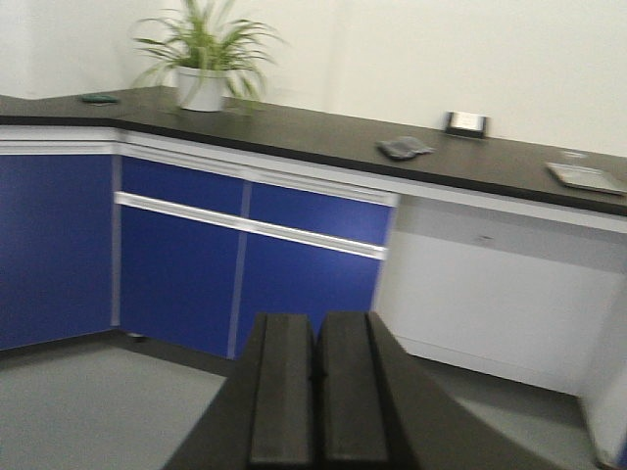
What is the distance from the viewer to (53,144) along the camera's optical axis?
4.173ft

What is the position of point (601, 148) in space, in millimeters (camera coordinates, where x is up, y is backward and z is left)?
(241, -1678, -994)

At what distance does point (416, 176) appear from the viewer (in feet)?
3.759

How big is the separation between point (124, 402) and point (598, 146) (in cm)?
171.6

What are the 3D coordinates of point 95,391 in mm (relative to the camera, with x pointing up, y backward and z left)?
(-490, -1380, 612)

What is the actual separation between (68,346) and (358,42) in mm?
1423

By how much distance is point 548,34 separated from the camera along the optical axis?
63.02 inches

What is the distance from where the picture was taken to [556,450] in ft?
4.620

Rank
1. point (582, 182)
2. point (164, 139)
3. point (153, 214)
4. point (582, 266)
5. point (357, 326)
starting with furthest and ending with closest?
point (582, 266)
point (153, 214)
point (164, 139)
point (582, 182)
point (357, 326)

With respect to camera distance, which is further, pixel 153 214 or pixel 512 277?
pixel 512 277

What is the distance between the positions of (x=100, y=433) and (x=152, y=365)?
28.3cm

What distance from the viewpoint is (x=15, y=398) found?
1319 millimetres

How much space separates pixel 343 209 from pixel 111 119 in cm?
66.4

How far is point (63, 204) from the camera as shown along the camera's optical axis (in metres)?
1.339

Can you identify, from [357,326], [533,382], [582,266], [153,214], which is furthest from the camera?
[533,382]

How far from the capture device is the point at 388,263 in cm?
163.9

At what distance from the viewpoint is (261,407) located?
7.9 cm

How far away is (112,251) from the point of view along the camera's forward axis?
1.459 m

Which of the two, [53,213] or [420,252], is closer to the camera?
[53,213]

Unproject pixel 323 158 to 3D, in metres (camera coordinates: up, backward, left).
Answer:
(0.149, -1.195, -0.029)

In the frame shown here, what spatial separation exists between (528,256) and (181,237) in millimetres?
1054

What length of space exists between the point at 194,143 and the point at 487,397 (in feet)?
4.025

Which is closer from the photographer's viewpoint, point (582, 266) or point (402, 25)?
point (582, 266)
